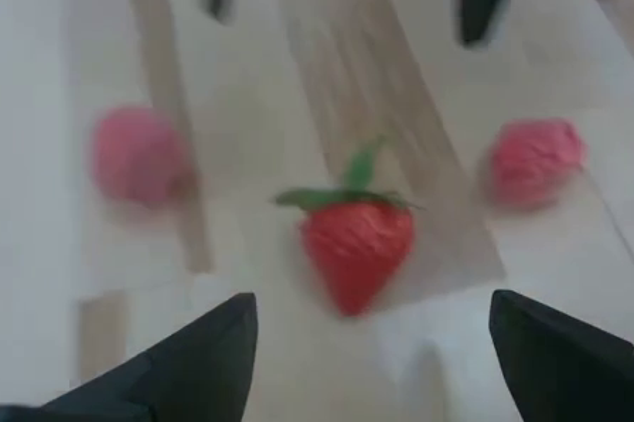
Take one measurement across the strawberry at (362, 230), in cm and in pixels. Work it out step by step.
Real size ≈ 3.2 cm
Edges: (309, 259), (408, 206)
Size in pixels = √((408 - 309)² + (259 - 206)²) = 112 px
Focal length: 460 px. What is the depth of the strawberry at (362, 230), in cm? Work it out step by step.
Distance from the camera = focal length × real size / size in pixels = 460 × 3.2 / 112 = 13.1 cm
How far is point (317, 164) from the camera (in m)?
0.163
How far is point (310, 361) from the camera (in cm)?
13.6
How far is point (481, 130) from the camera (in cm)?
16.9
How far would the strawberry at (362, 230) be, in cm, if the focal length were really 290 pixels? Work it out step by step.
Distance from the camera = focal length × real size / size in pixels = 290 × 3.2 / 112 = 8.3 cm
